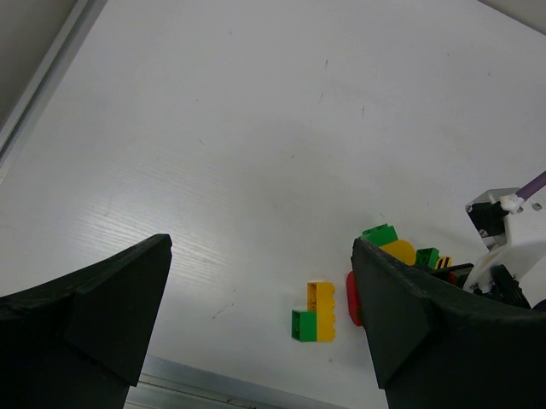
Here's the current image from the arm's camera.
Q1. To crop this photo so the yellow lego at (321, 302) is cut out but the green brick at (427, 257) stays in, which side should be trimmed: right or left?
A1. left

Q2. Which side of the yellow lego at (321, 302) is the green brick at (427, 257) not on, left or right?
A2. left

